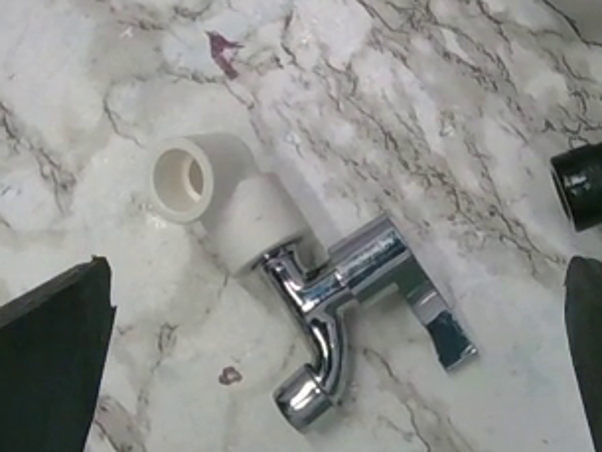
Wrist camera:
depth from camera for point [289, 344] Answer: 13.0 inches
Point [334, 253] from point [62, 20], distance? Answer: 7.5 inches
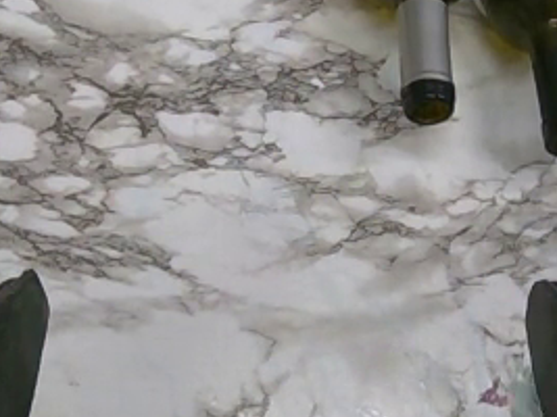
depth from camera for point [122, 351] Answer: 14.3 inches
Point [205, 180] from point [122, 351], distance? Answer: 3.9 inches
